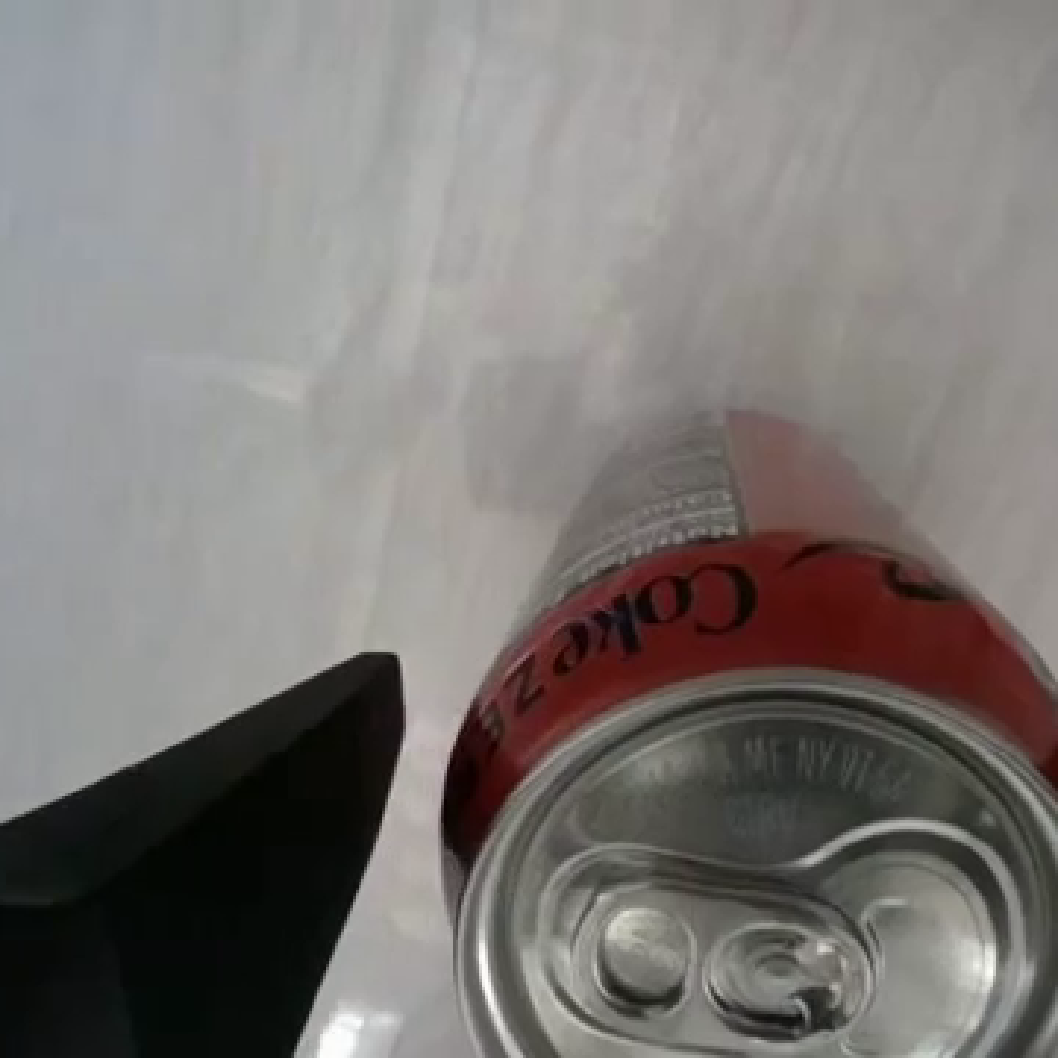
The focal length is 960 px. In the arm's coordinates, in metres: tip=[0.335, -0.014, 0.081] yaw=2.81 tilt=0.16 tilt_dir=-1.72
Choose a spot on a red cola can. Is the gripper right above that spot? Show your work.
Red cola can: pixel (780, 794)
Going straight down, the gripper lands at: (713, 705)
Gap right in the image ≈ 0.003 m
Gap up in the image ≈ 0.002 m
Image right, in the arm's axes = (cos(yaw), sin(yaw)) = (cos(2.81), sin(2.81)) = (-0.946, 0.326)
Image up, in the arm's axes = (-sin(yaw), cos(yaw)) = (-0.326, -0.946)
Move = gap right × image right + gap up × image up = 0.003 × (-0.946, 0.326) + 0.002 × (-0.326, -0.946) = (-0.003, -0.001) m
New position = tip + move = (0.335, -0.014) + (-0.003, -0.001) = (0.332, -0.015) m
Length of the move = √((-0.003)² + (-0.001)²) = 0.003 m
Lined up (within 0.02 m)? 0.003 < 0.02, so yes
